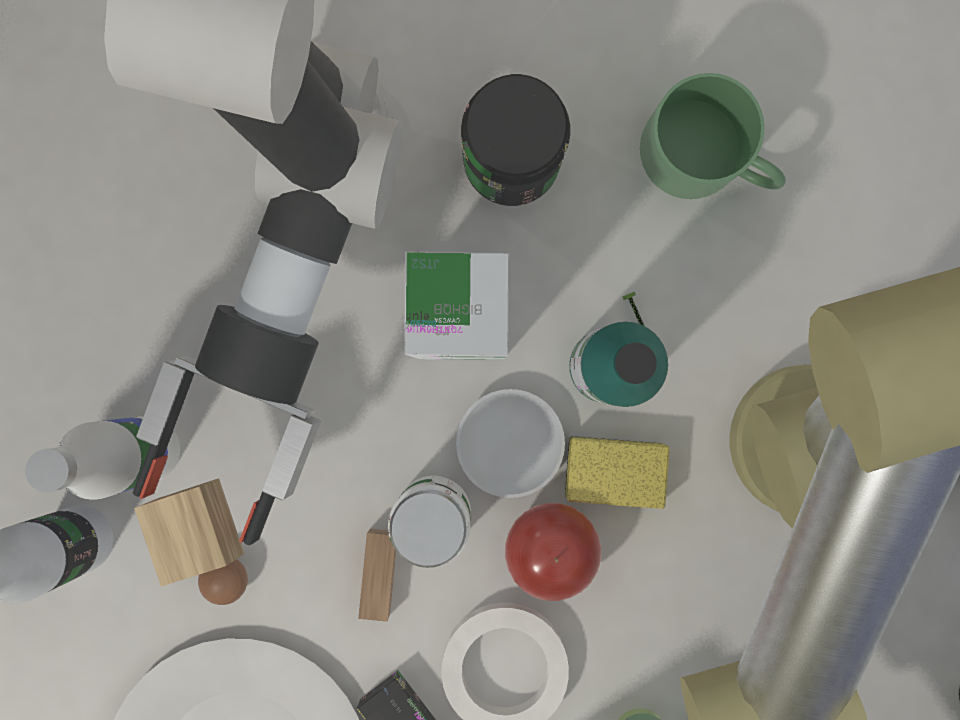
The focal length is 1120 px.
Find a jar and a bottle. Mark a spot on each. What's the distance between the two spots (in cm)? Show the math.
Jar: at (430, 521), depth ~ 88.5 cm
Bottle: at (619, 364), depth ~ 81.0 cm
Gap across the image ~ 18.8 cm
Depth gap = 88.5 - 81.0 = 7.5 cm
Distance = sqrt(gap across the image**2 + depth gap**2) = sqrt(18.8**2 + 7.5**2) = 20.2 cm
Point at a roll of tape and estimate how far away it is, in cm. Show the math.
Pixel: (499, 620)
Edges: (442, 660), (567, 660)
Size in the image = 567 - 442 = 125 px
True size ~ 10.9 cm
Depth = focal length * true size / size in the image = 1120 * 10.9 / 125 = 97.7 cm
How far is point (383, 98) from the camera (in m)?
0.976
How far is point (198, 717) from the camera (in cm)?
99.4
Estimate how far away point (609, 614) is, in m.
0.999
